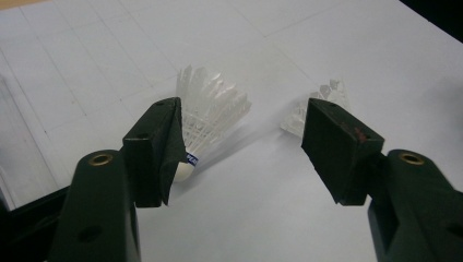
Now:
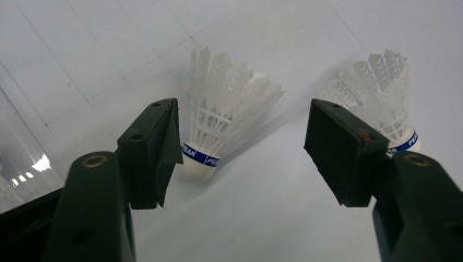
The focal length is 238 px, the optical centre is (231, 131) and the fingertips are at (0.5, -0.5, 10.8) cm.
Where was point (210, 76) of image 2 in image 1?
[191, 85]
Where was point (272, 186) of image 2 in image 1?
[246, 191]
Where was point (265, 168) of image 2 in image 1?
[240, 176]
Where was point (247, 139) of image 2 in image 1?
[223, 150]
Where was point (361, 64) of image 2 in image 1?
[316, 94]
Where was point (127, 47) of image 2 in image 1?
[126, 78]
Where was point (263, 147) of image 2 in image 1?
[238, 158]
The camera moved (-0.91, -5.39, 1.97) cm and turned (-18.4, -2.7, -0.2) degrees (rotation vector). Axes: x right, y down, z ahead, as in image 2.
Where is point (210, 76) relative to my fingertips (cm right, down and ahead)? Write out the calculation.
Match in image 1: (191, 85)
Lens distortion: small
Without the rotation = (191, 85) rotated by (18.4, 2.7, 0.2) degrees = (199, -2)
Parallax in y = -2 - 76 = -78 px
Pixels from centre = -2 - 131 = -133 px
Depth = (focal length * move down - pixels from centre * move ahead) / parallax = (238 * (-5.39) - (-133) * 1.97) / (-78) = (-1282.82 - (-262.01)) / (-78) = -1020.81 / (-78) = 13.1 cm
Right of the camera = (x - centre x) * depth / focal length = (210 - 231) * 13.1 / 238 = -1.2 cm
Down from the camera = (y - centre y) * depth / focal length = (76 - 131) * 13.1 / 238 = -3.0 cm
From the fingertips = (right, down, depth) - fingertips = (-1.2, -3.0, 13.1) - (0.5, -0.5, 10.8) = (-1.7, -2.5, 2.3) cm
Between the fingers? no
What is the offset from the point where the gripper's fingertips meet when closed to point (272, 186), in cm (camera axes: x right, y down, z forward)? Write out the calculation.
Match in image 1: (246, 191)
Lens distortion: small
Without the rotation = (246, 191) rotated by (18.4, 2.7, 0.2) degrees = (257, 113)
Parallax in y = 113 - 186 = -73 px
Pixels from centre = 113 - 131 = -18 px
Depth = (focal length * move down - pixels from centre * move ahead) / parallax = (238 * (-5.39) - (-18) * 1.97) / (-73) = (-1282.82 - (-35.46)) / (-73) = -1247.36 / (-73) = 17.1 cm
Right of the camera = (x - centre x) * depth / focal length = (272 - 231) * 17.1 / 238 = 2.9 cm
Down from the camera = (y - centre y) * depth / focal length = (186 - 131) * 17.1 / 238 = 4.0 cm
From the fingertips = (right, down, depth) - fingertips = (2.9, 4.0, 17.1) - (0.5, -0.5, 10.8) = (2.4, 4.5, 6.3) cm
Between the fingers? no
